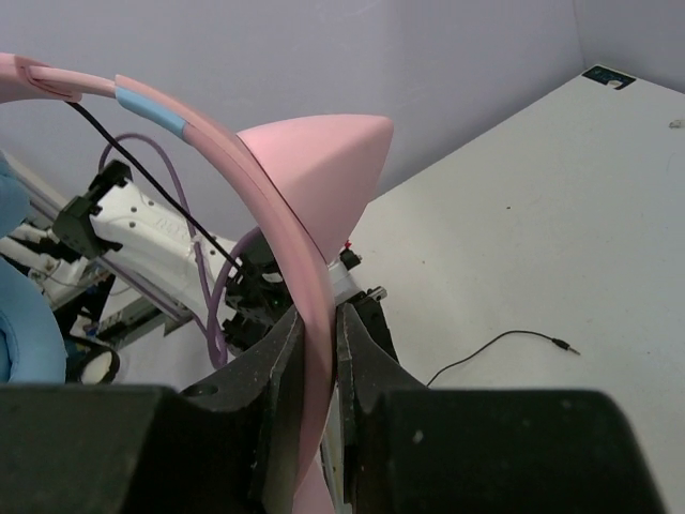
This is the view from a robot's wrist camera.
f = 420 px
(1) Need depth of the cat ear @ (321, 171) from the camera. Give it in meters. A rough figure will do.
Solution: Approx. 0.13 meters
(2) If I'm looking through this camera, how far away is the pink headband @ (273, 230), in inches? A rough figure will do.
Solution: Approx. 5 inches
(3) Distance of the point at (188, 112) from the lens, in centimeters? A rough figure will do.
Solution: Approx. 12 centimeters
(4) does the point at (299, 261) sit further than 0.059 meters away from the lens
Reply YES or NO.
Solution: YES
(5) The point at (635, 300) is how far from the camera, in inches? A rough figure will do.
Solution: Approx. 20 inches
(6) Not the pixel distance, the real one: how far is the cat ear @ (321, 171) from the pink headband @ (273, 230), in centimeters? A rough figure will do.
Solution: Approx. 2 centimeters
